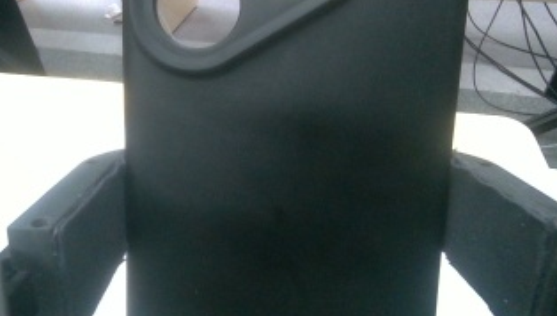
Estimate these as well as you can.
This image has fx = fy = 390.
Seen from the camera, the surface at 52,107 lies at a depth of 17.0 in.
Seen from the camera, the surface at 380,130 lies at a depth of 3.2 in.
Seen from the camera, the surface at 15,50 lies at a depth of 50.0 in.
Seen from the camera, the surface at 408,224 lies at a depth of 3.4 in.
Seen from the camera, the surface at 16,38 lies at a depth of 48.8 in.
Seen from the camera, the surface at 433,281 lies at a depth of 3.5 in.
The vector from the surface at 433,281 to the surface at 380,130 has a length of 1.4 in.
